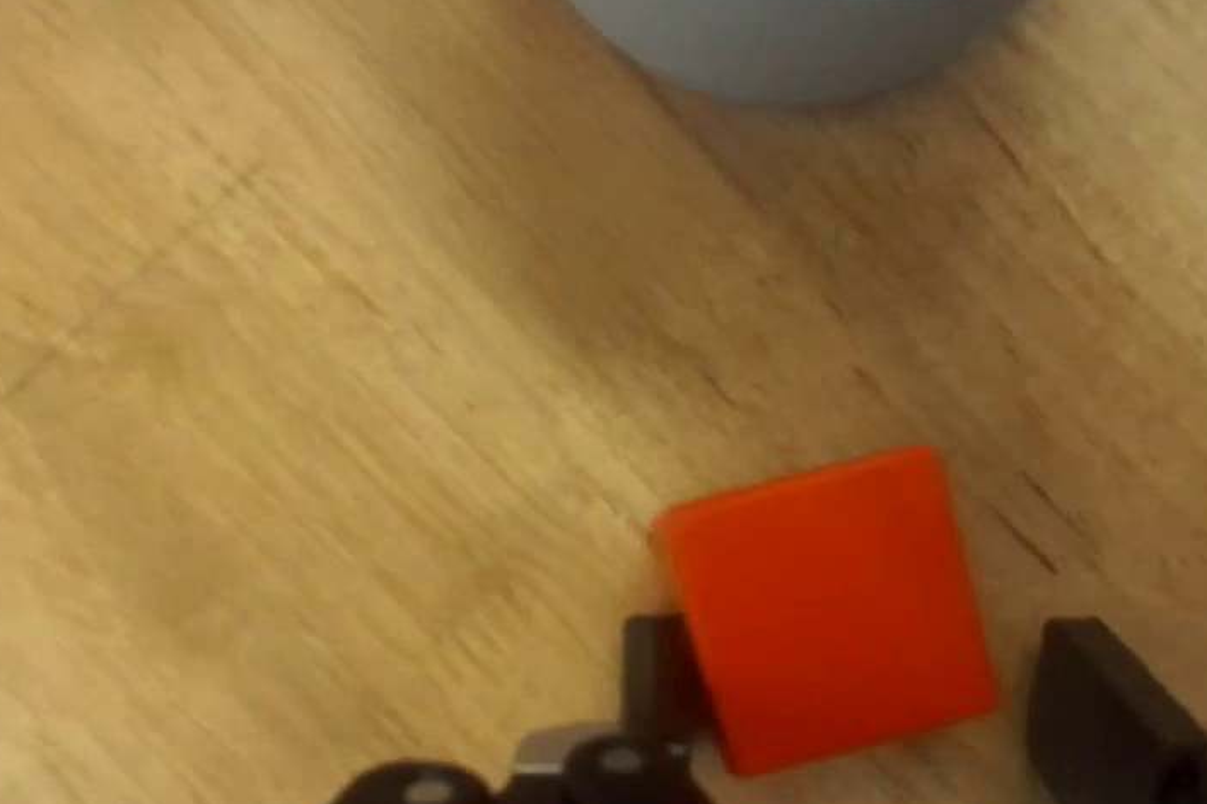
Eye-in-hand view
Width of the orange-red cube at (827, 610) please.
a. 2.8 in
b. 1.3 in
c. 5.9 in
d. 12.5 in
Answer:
b
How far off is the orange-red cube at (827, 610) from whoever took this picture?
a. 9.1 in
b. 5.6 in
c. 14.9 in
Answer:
b
